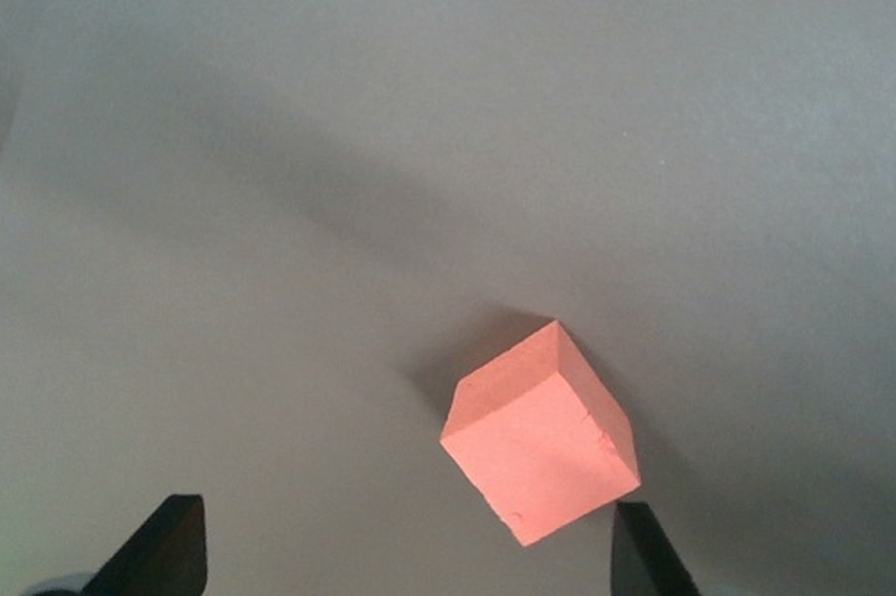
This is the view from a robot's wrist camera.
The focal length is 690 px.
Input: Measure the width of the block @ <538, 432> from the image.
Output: About 74 millimetres, judging by the image.
